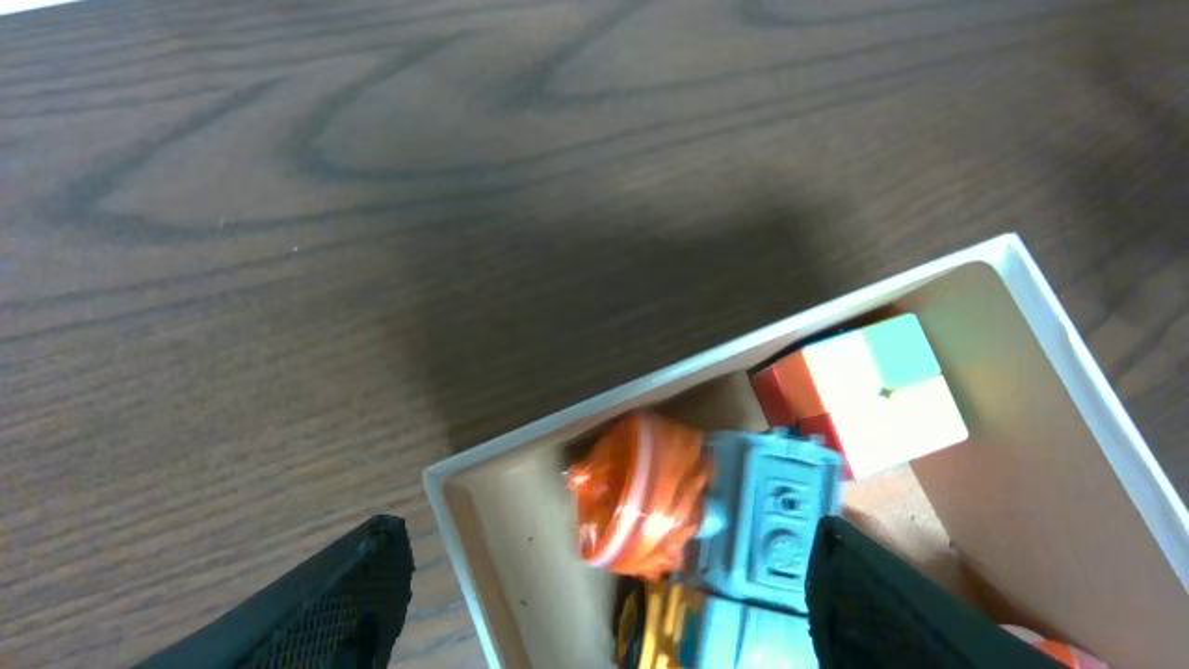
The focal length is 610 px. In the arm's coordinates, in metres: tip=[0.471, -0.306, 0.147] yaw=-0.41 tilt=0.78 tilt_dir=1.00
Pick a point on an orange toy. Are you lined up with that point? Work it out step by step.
Orange toy: pixel (638, 484)
Going straight down, the gripper lands at: (536, 537)
Error right in the picture ~ 0.026 m
Error up in the picture ~ 0.017 m
Picture right, in the arm's axes = (cos(yaw), sin(yaw)) = (cos(-0.41), sin(-0.41)) = (0.917, -0.399)
Picture up, in the arm's axes = (-sin(yaw), cos(yaw)) = (0.399, 0.917)
Move = error right * picture right + error up * picture up = 0.026 * (0.917, -0.399) + 0.017 * (0.399, 0.917) = (0.031, 0.005) m
Target = tip + move = (0.471, -0.306) + (0.031, 0.005) = (0.502, -0.301) m
Length of the move = sqrt(0.031**2 + 0.005**2) = 0.031 m
Lined up (within 0.02 m)? 0.031 >= 0.02, so no
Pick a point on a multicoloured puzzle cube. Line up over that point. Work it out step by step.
Multicoloured puzzle cube: pixel (857, 389)
Going straight down, the gripper lands at: (536, 537)
Error right in the picture ~ 0.108 m
Error up in the picture ~ 0.052 m
Picture right, in the arm's axes = (cos(yaw), sin(yaw)) = (cos(-0.41), sin(-0.41)) = (0.917, -0.399)
Picture up, in the arm's axes = (-sin(yaw), cos(yaw)) = (0.399, 0.917)
Move = error right * picture right + error up * picture up = 0.108 * (0.917, -0.399) + 0.052 * (0.399, 0.917) = (0.120, 0.005) m
Target = tip + move = (0.471, -0.306) + (0.120, 0.005) = (0.591, -0.301) m
Length of the move = sqrt(0.120**2 + 0.005**2) = 0.120 m
Lined up already (within 0.02 m)? 0.120 >= 0.02, so no
